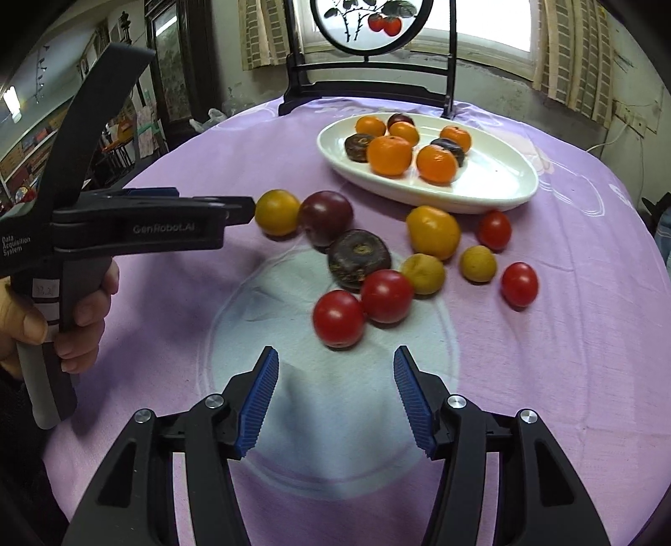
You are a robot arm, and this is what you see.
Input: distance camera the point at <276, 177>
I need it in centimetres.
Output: Close to 27.2 cm.
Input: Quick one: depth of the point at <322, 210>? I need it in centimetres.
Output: I'd estimate 17.4 cm.
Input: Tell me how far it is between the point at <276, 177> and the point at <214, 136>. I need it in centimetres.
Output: The distance is about 27.0 cm.
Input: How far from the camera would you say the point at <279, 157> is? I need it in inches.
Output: Maybe 12.0 in.
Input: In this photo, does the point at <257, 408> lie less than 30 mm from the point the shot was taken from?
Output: no
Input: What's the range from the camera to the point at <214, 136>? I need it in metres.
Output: Somewhere near 0.400 m.
